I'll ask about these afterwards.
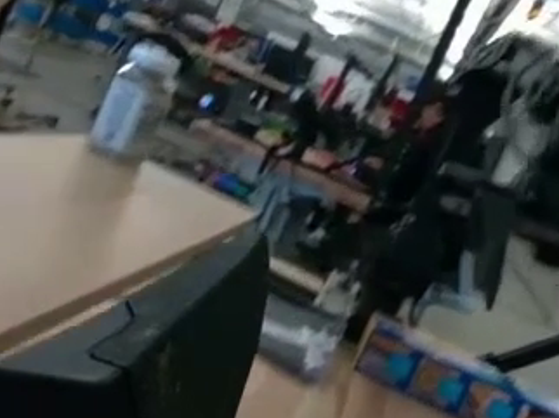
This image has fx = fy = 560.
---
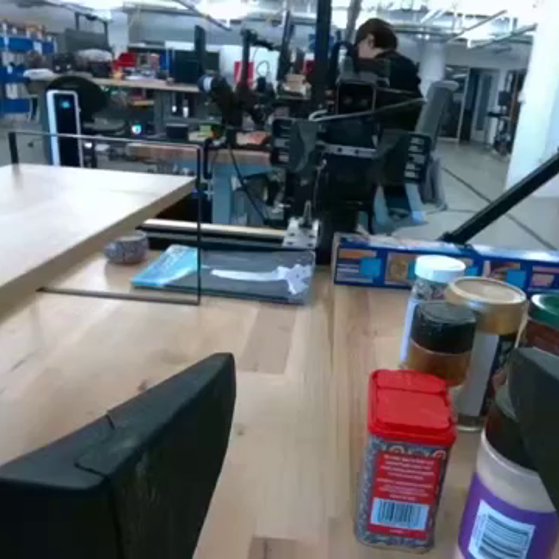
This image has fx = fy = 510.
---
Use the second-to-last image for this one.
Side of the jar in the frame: left.
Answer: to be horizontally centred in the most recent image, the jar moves left.
